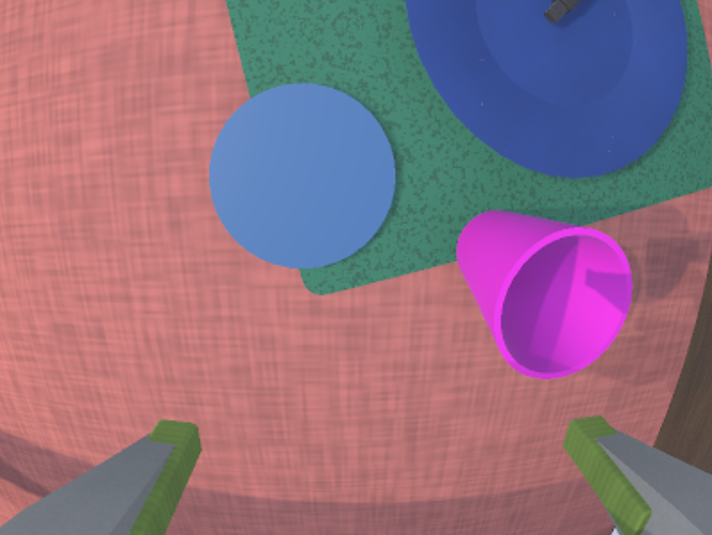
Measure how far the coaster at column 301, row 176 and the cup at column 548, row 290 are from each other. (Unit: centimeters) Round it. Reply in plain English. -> That's roughly 15 cm.
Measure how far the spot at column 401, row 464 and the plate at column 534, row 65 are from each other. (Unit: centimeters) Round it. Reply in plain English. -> That's roughly 28 cm.
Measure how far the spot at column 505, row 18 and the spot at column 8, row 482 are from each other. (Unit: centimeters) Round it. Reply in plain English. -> That's roughly 56 cm.
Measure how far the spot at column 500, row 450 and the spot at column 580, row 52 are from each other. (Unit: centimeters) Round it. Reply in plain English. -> That's roughly 28 cm.
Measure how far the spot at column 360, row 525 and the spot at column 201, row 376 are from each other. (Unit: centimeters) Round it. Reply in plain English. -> That's roughly 18 cm.
